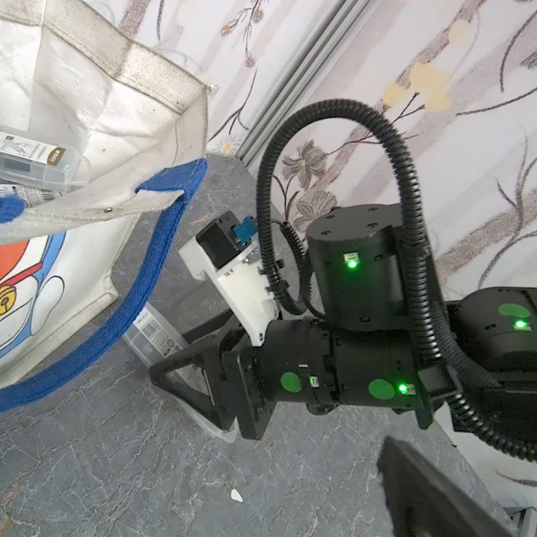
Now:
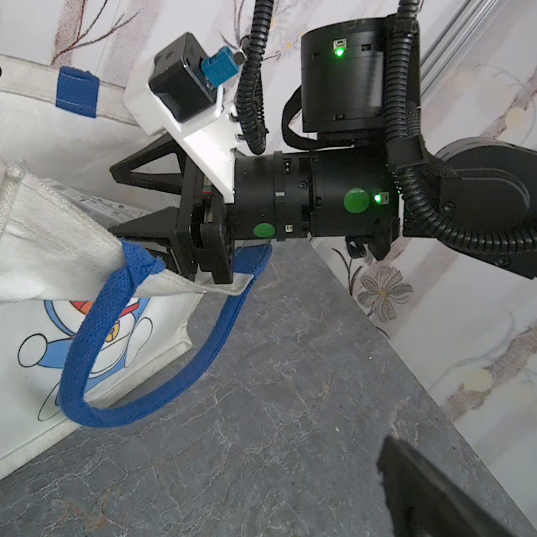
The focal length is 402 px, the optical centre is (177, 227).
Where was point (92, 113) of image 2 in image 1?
out of view
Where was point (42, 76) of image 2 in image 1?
out of view
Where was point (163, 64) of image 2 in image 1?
moved
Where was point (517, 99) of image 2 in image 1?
[463, 10]
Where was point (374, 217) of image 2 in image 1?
moved
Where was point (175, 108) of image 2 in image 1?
moved
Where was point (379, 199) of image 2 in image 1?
moved
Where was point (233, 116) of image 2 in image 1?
moved
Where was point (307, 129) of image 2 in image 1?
moved
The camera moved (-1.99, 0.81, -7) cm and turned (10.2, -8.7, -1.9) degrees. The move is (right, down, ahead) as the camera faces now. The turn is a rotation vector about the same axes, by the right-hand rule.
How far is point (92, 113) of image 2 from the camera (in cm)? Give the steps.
Same point in image 1: out of view, so can't triangulate
Depth ≈ 36.7 cm
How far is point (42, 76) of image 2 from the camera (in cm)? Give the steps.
Same point in image 1: out of view, so can't triangulate
Depth ≈ 35.7 cm
